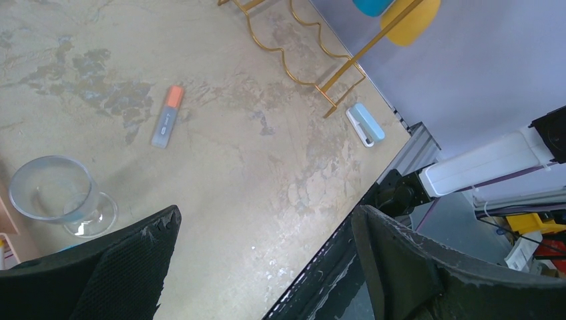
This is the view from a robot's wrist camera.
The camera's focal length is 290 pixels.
> Which way should a virtual pan shift the view, left or right, so that the orange cap at (173, 99) drifts toward the centre?
left
> If this image were rotated 180 degrees, which side of the orange cap at (173, 99) would the gripper be on, left or right?
left
